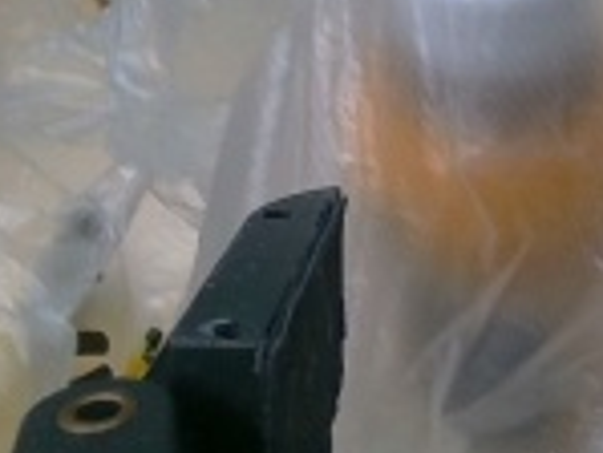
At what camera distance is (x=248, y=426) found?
0.242ft

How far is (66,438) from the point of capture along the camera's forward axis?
6.8 centimetres

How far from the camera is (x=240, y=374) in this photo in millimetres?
73

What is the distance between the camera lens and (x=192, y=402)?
0.074 metres
